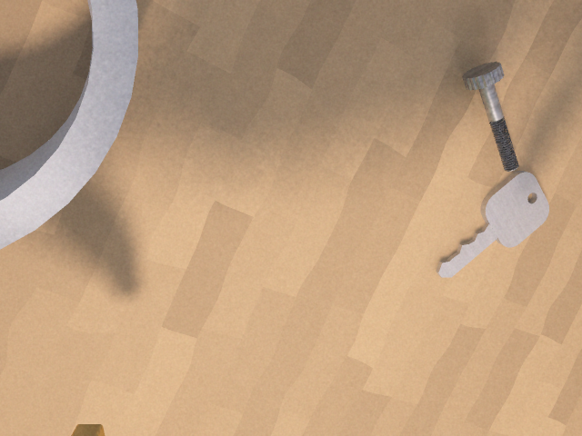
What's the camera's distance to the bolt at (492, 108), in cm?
Around 18.8 cm.

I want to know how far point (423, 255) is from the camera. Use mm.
Around 204 mm.

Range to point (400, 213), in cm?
Around 19.7 cm.

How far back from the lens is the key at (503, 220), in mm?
Around 206 mm.

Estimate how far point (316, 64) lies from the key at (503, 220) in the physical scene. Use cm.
Around 8.6 cm.

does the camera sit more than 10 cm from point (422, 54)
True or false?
True.

